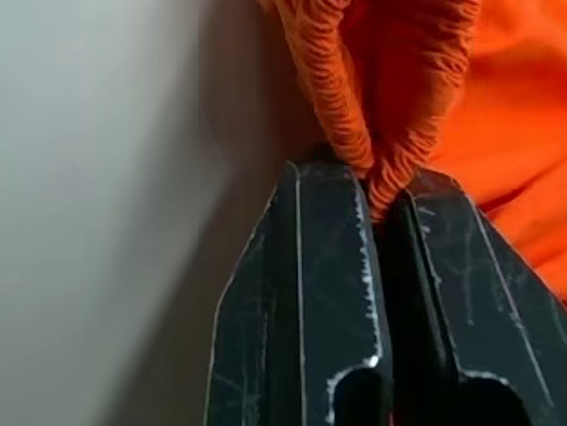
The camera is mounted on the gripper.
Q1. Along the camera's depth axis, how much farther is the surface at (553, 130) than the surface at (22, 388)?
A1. 2.0 cm, approximately.

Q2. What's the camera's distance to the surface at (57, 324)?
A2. 9.7 cm or so.

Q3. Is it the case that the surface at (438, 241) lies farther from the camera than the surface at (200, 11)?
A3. No

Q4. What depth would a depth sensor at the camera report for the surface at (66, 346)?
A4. The depth is 9.8 cm.

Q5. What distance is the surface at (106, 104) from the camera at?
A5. The camera is 10.4 cm from the surface at (106, 104).

